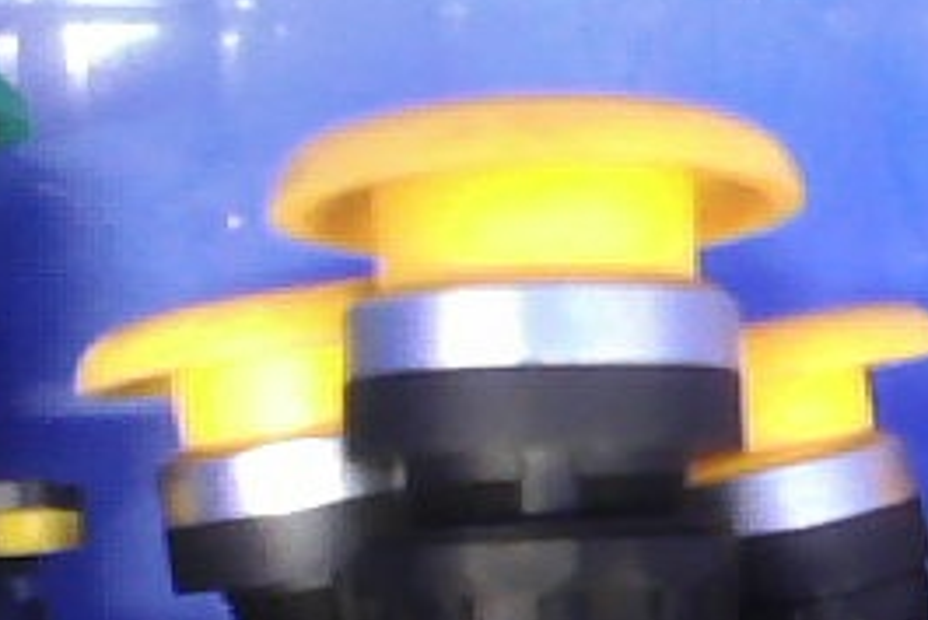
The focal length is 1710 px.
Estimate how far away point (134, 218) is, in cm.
17.0
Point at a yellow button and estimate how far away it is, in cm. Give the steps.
Position in the image: (506, 187)
Opposite edges: (274, 199), (798, 180)
Apparent span = sqrt((798 - 274)**2 + (199 - 180)**2) = 524 px
Real span ~ 3.8 cm
Depth = focal length * real span / apparent span = 1710 * 3.8 / 524 = 12.4 cm
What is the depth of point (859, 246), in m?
0.176
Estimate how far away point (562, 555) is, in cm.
11.4
